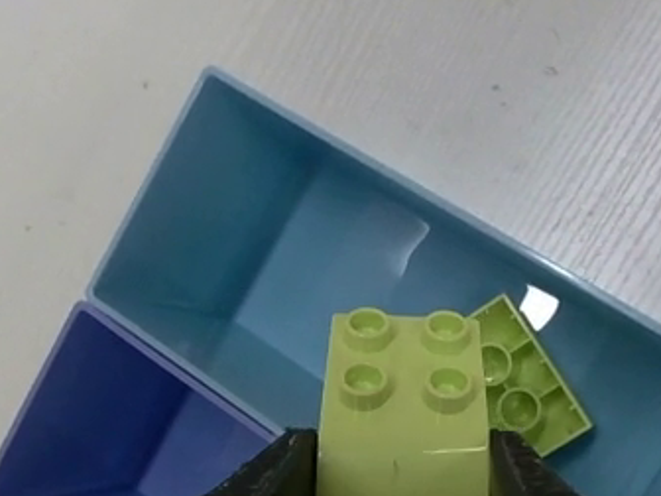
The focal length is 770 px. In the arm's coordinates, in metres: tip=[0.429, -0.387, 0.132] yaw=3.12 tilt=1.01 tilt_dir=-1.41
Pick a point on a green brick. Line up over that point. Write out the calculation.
Green brick: pixel (404, 430)
Where the gripper would land: (398, 447)
Error right in the image ~ 0.005 m
Error up in the image ~ 0.003 m
Image right, in the arm's axes = (cos(yaw), sin(yaw)) = (cos(3.12), sin(3.12)) = (-1.000, 0.022)
Image up, in the arm's axes = (-sin(yaw), cos(yaw)) = (-0.022, -1.000)
Move = error right * image right + error up * image up = 0.005 * (-1.000, 0.022) + 0.003 * (-0.022, -1.000) = (-0.005, -0.003) m
Goal = tip + move = (0.429, -0.387) + (-0.005, -0.003) = (0.424, -0.390) m
Length of the move = sqrt((-0.005)**2 + (-0.003)**2) = 0.006 m
Lined up before moving (within 0.02 m)? 0.006 < 0.02, so yes
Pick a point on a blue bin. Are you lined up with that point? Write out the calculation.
Blue bin: pixel (262, 229)
Where the gripper would land: (398, 447)
Error right in the image ~ -0.082 m
Error up in the image ~ 0.074 m
Image right, in the arm's axes = (cos(yaw), sin(yaw)) = (cos(3.12), sin(3.12)) = (-1.000, 0.022)
Image up, in the arm's axes = (-sin(yaw), cos(yaw)) = (-0.022, -1.000)
Move = error right * image right + error up * image up = -0.082 * (-1.000, 0.022) + 0.074 * (-0.022, -1.000) = (0.080, -0.076) m
Goal = tip + move = (0.429, -0.387) + (0.080, -0.076) = (0.509, -0.463) m
Length of the move = sqrt(0.080**2 + (-0.076)**2) = 0.110 m
Lined up (within 0.02 m)? 0.110 >= 0.02, so no
